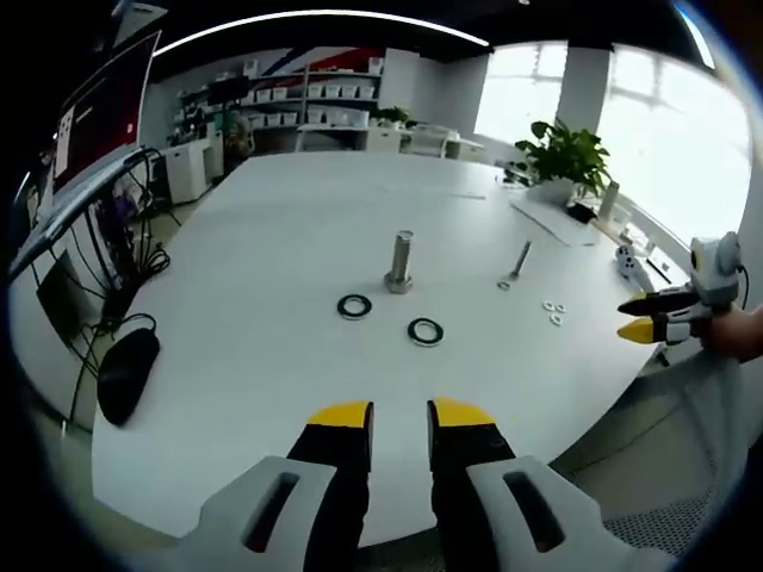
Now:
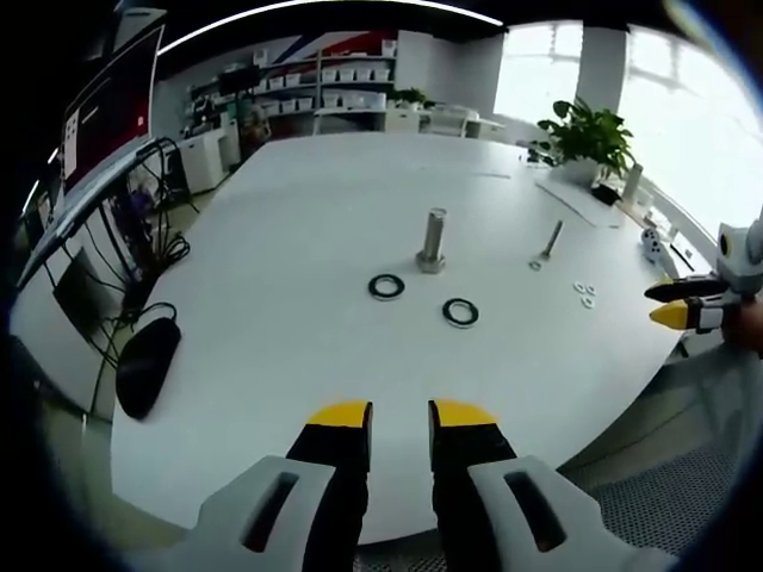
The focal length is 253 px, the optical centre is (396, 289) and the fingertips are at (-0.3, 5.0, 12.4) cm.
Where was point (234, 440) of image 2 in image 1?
[215, 449]
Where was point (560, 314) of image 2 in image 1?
[528, 332]
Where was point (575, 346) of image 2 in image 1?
[542, 362]
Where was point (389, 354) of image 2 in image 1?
[355, 371]
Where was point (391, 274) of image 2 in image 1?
[359, 294]
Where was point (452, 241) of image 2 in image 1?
[421, 262]
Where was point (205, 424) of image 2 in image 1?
[185, 434]
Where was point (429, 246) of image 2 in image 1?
[397, 267]
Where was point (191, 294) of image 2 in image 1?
[171, 307]
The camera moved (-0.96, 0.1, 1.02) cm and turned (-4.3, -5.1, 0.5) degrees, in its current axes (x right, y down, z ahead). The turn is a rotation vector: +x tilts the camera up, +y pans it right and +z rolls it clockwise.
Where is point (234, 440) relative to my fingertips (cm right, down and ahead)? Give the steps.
In image 1: (215, 449)
Lens distortion: too large to triangulate
Depth ~ 13.2 cm
Right of the camera ~ -11.9 cm
Down from the camera ~ 11.0 cm
From the fingertips = (right, down, depth) - fingertips = (-11.9, 11.0, 13.2) - (-0.3, 5.0, 12.4) = (-11.6, 6.0, 0.8) cm
Between the fingers? no
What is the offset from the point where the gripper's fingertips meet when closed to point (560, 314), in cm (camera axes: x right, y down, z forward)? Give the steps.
In image 1: (528, 332)
Lens distortion: too large to triangulate
Depth ~ 24.2 cm
Right of the camera ~ 18.7 cm
Down from the camera ~ 2.7 cm
From the fingertips = (right, down, depth) - fingertips = (18.7, 2.7, 24.2) - (-0.3, 5.0, 12.4) = (19.0, -2.3, 11.8) cm
Between the fingers? no
